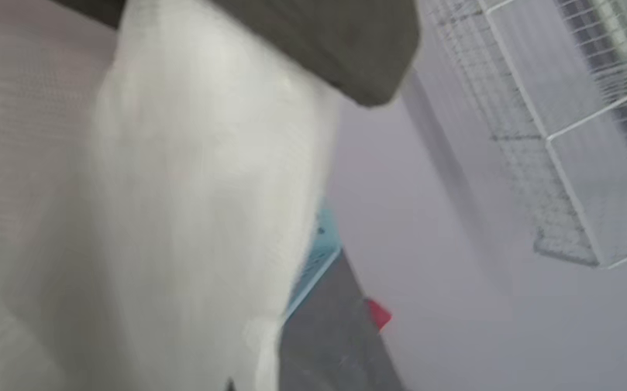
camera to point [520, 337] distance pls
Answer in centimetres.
72.3 cm

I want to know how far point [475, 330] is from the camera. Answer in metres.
0.739 m

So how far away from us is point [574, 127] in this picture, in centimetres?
58.5 cm

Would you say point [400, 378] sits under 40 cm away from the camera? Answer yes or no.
no

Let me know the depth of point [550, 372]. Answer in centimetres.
72.8 cm

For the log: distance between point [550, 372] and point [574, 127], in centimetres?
28.0 cm

